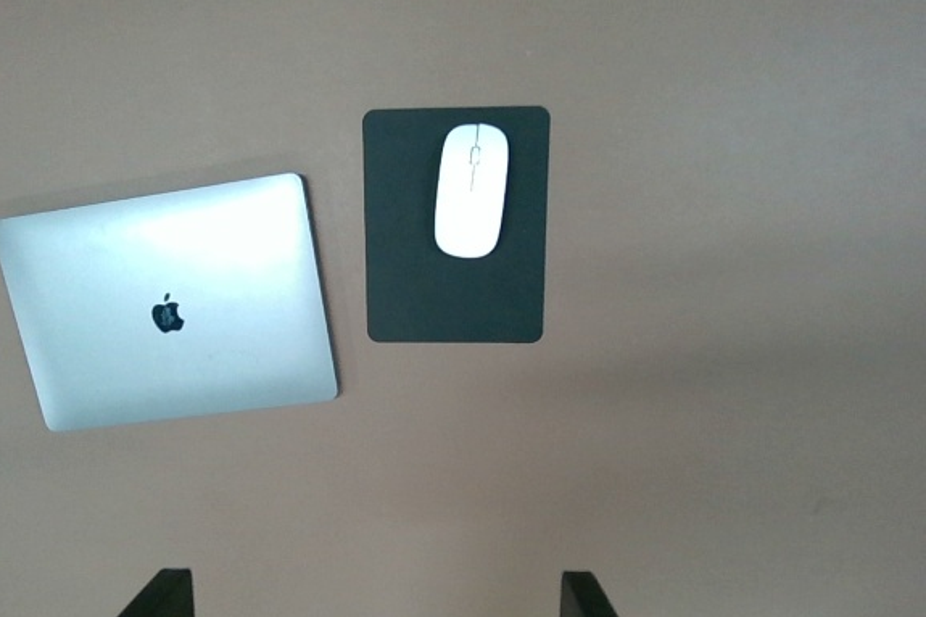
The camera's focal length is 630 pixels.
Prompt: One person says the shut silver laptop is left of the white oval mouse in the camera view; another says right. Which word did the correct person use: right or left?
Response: left

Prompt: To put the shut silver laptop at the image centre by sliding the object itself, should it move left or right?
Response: right

